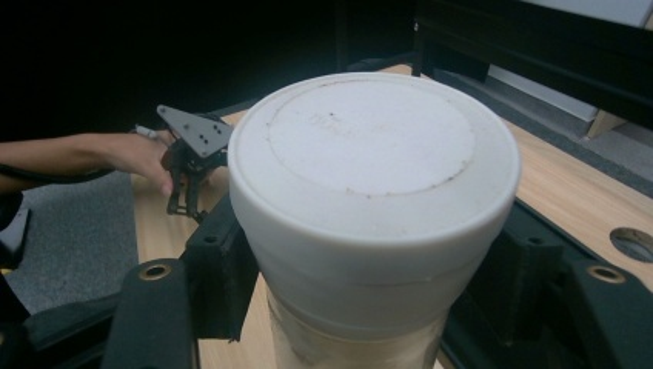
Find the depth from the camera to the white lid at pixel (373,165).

Maybe 6.2 cm.

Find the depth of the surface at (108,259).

Maybe 114.9 cm.

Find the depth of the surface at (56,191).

Maybe 145.5 cm.

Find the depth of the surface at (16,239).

Maybe 124.6 cm.

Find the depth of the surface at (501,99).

Maybe 166.1 cm.

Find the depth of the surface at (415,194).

Maybe 5.7 cm.

